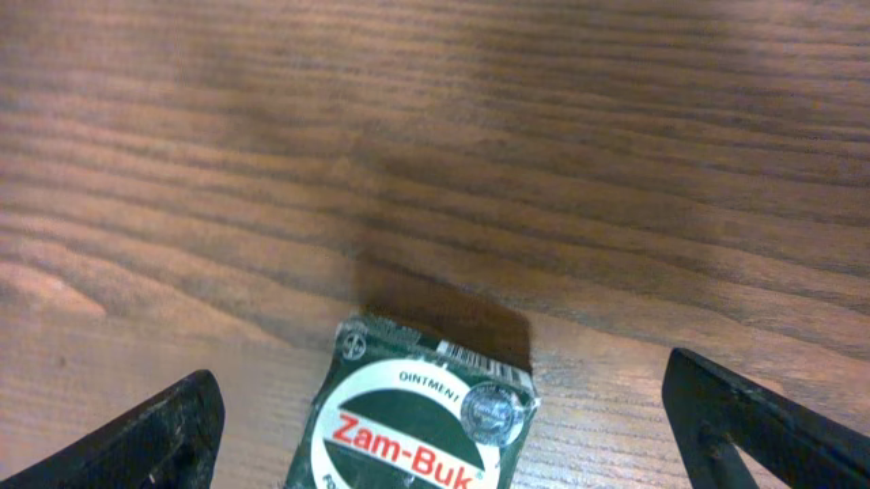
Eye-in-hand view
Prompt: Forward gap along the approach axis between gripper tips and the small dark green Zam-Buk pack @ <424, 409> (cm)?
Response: 2.4 cm

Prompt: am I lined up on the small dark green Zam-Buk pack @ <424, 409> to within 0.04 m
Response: yes

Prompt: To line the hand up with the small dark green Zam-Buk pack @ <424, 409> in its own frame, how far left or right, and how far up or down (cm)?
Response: left by 0.2 cm, down by 2.6 cm

